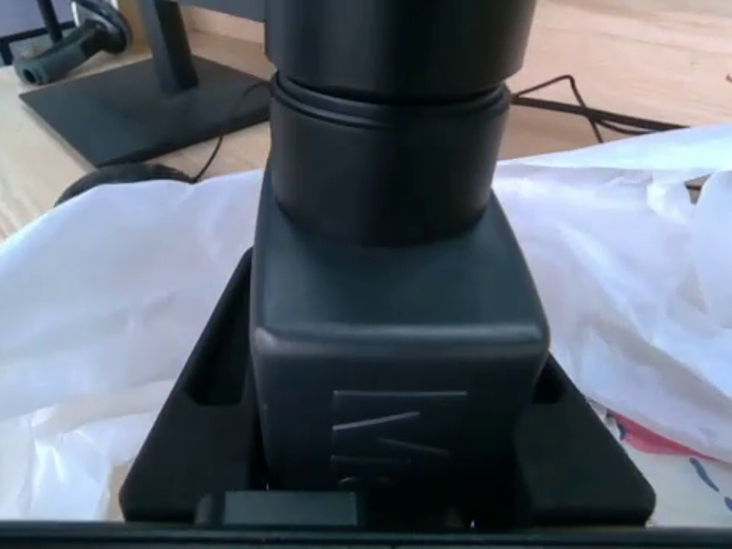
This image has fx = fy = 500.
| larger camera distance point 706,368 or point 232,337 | Point 706,368. |
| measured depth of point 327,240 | 7.0cm. |
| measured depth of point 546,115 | 41.7cm. |
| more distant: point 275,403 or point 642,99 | Point 642,99. |
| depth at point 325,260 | 6.7cm. |
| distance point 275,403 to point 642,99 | 39.7cm. |
